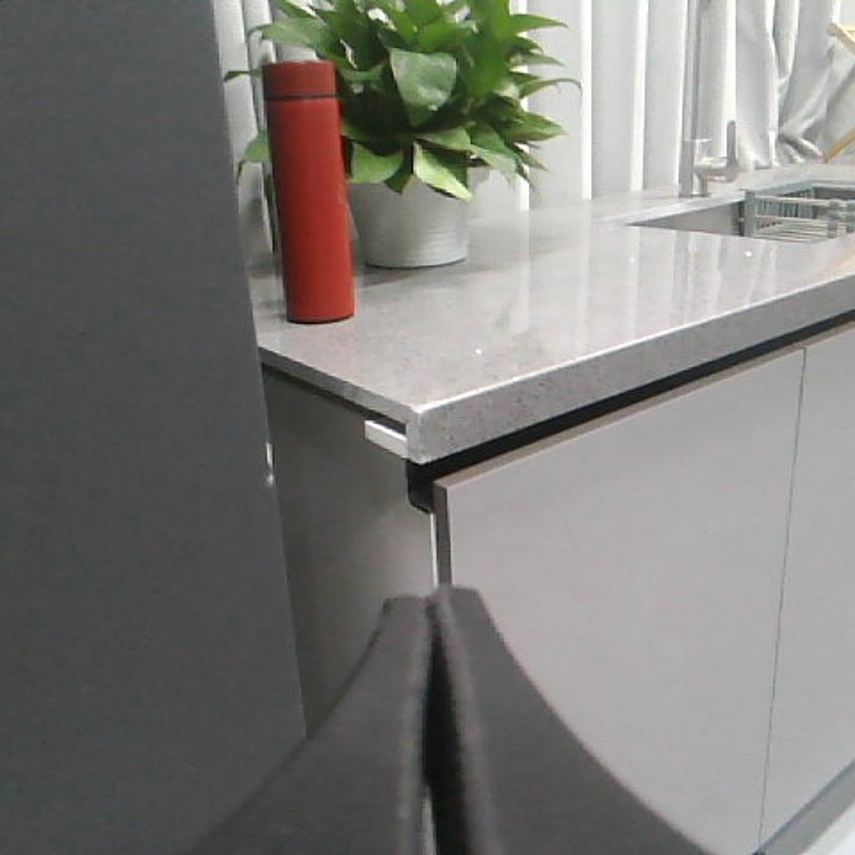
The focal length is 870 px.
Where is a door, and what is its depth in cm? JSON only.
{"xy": [54, 428], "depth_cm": 40.0}
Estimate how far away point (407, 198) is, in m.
1.092
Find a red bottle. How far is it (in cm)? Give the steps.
Position in the image: (309, 187)
Edge pixels: (274, 194), (345, 188)
Size in pixels = sqrt((345 - 274)**2 + (194 - 188)**2) = 71 px
Actual size ~ 6.9 cm
Depth = focal length * actual size / size in pixels = 870 * 6.9 / 71 = 84.5 cm
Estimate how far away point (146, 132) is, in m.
0.396
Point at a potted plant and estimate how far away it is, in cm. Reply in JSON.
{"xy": [419, 107], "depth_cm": 100.4}
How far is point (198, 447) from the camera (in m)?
0.462
